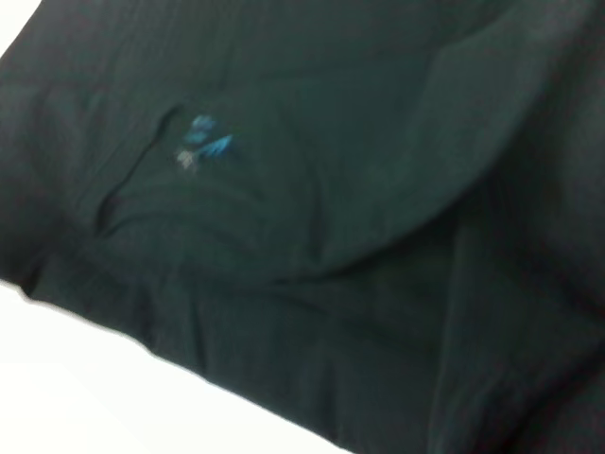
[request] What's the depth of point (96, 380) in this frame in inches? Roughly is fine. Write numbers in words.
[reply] Fourteen inches
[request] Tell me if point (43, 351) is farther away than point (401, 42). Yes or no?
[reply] Yes
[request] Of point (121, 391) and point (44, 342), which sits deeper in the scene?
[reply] Point (44, 342)
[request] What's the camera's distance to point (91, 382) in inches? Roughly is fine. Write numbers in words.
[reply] Fourteen inches
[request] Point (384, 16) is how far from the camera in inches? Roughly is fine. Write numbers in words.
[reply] Twelve inches
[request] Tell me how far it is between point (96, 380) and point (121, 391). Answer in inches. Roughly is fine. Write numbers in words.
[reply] One inch
